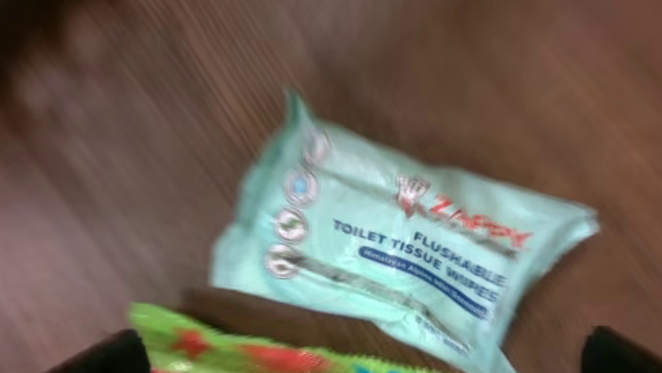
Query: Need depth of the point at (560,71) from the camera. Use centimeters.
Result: ~17.8 cm.
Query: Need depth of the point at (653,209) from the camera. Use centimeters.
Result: ~16.9 cm.
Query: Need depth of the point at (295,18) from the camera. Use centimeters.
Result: ~20.4 cm.
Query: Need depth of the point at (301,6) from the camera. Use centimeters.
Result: ~20.3 cm.
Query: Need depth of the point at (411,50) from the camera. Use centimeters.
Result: ~19.2 cm.
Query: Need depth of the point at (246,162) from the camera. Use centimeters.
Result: ~20.7 cm.
